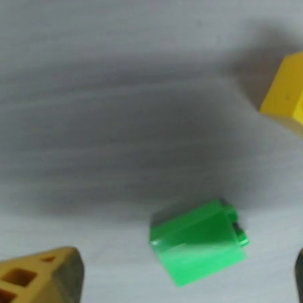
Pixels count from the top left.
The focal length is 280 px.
Q1. After going 1 centimeter forward, am I still short of the glossy green sloped brick @ 197,250?
A1. Yes

